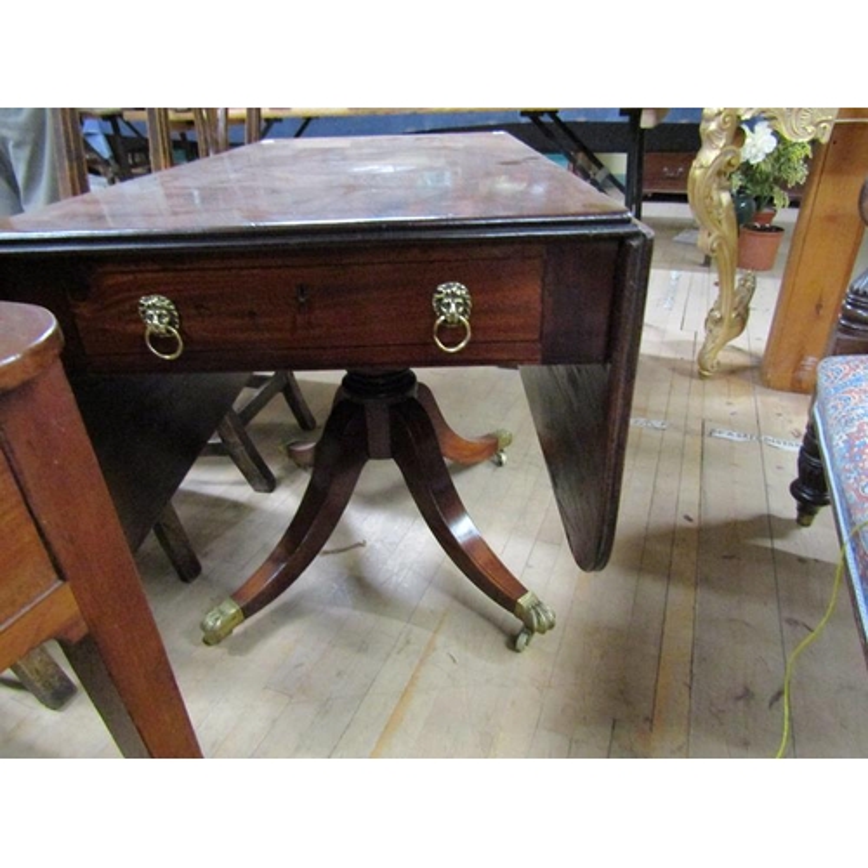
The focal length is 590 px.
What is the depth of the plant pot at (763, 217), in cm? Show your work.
Endpoints: (752, 215), (777, 215)
Physical size ~ 11.0 cm
Size in the image = 777 - 752 = 25 px
Depth = focal length * physical size / size in the image = 590 * 11.0 / 25 = 259.6 cm
